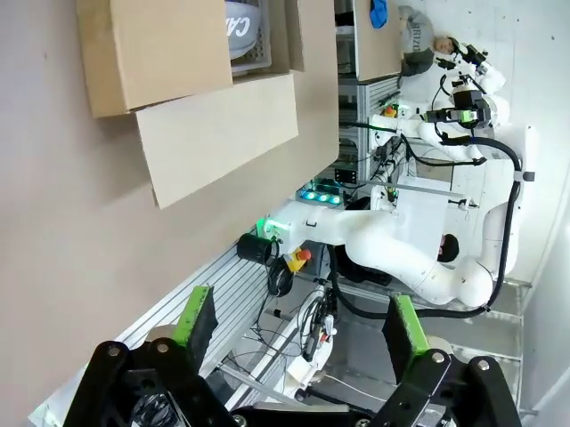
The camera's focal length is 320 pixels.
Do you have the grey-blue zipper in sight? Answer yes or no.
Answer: No
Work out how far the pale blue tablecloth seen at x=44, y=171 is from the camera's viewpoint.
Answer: Pale blue tablecloth not visible
